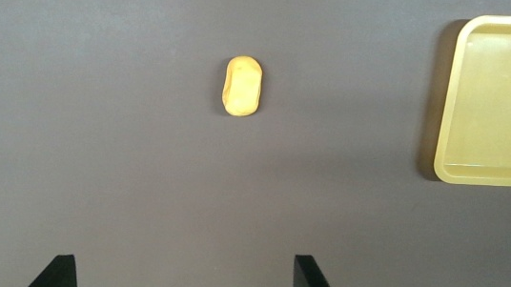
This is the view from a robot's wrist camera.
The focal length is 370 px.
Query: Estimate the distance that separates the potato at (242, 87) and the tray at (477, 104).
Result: approximately 387 millimetres
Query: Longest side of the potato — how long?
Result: approximately 93 millimetres
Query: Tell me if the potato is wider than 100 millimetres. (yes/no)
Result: no
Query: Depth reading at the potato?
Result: approximately 558 millimetres
